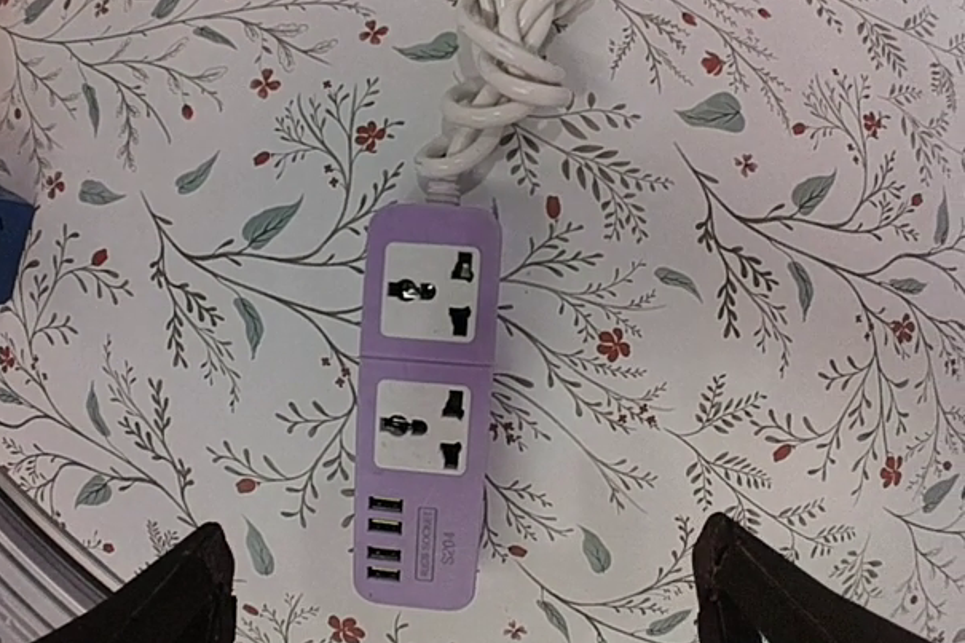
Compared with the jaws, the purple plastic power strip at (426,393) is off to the left.
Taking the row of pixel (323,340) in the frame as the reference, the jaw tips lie below it.
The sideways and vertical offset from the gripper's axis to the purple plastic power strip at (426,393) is 1.2 centimetres left and 3.1 centimetres down.
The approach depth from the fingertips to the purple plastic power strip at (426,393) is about 9.5 centimetres.
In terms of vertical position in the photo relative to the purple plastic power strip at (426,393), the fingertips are further down.
